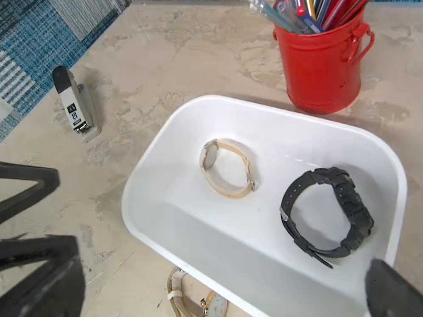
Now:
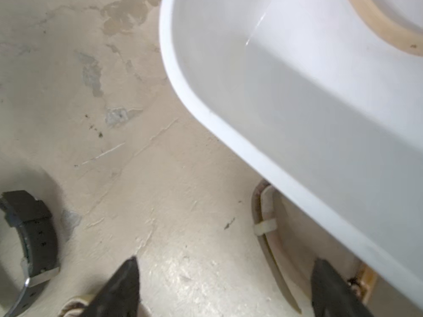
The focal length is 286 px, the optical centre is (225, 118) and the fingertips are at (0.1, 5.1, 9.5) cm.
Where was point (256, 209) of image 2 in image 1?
[169, 287]
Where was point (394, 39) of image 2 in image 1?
[223, 193]
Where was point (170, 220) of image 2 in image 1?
[128, 311]
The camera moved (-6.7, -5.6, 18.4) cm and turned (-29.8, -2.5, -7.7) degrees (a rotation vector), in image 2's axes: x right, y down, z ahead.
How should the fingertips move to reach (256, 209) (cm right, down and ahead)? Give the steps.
Match in image 1: (169, 287)
Lens distortion: small, but non-square pixels can throw off triangulation
Depth ~ 14.7 cm
Right of the camera ~ 1.6 cm
Down from the camera ~ 4.4 cm
From the fingertips = (right, down, depth) - fingertips = (1.6, 4.4, 14.7) - (0.1, 5.1, 9.5) = (1.5, -0.7, 5.2) cm
Between the fingers? no
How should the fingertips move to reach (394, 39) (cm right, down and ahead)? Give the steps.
Match in image 1: (223, 193)
Lens distortion: small
Without the rotation = (223, 193) rotated by (29.8, 2.5, 7.7) degrees = (236, 41)
Parallax in x = 236 - 394 = -158 px
Pixels from centre = 236 - 225 = 11 px
Depth = (focal length * move right - pixels from centre * move ahead) / parallax = (286 * (-6.7) - 11 * 18.4) / (-158) = (-1916.2 - 202.4) / (-158) = -2118.6 / (-158) = 13.4 cm
Right of the camera ~ 7.9 cm
Down from the camera ~ -3.5 cm
From the fingertips = (right, down, depth) - fingertips = (7.9, -3.5, 13.4) - (0.1, 5.1, 9.5) = (7.8, -8.6, 3.9) cm
Between the fingers? no
